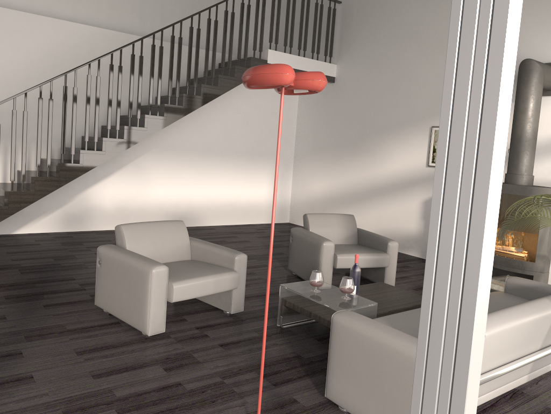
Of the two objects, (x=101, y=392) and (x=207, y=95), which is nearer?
(x=101, y=392)

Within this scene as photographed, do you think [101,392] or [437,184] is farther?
[101,392]

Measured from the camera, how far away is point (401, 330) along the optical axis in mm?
2829

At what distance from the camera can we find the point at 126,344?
10.9ft

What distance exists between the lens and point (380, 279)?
17.2 feet

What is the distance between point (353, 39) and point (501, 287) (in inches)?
187

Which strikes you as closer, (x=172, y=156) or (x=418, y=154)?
(x=418, y=154)

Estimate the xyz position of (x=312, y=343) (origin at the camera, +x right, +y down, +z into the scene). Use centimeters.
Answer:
(28, 116, 358)

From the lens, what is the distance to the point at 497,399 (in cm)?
293

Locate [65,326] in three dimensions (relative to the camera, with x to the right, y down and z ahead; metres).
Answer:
(-1.56, 1.03, 3.56)

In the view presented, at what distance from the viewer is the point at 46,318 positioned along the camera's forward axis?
368 cm

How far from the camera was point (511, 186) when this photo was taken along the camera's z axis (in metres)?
5.22

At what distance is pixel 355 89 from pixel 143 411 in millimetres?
6601

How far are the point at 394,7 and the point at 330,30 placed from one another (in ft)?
4.78

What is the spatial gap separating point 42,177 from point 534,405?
5480 mm

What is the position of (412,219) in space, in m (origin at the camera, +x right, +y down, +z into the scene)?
(2.05, 0.46, 7.15)

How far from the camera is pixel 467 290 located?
45.5 inches

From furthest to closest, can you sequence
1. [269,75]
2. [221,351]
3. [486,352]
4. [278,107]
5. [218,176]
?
[278,107] > [218,176] > [221,351] > [486,352] > [269,75]

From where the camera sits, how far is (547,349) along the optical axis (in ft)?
8.79

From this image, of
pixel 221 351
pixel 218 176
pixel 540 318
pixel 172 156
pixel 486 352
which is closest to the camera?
pixel 486 352

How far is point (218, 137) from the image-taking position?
8.35 meters

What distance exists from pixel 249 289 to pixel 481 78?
3.99 metres

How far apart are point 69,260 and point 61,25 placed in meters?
3.40
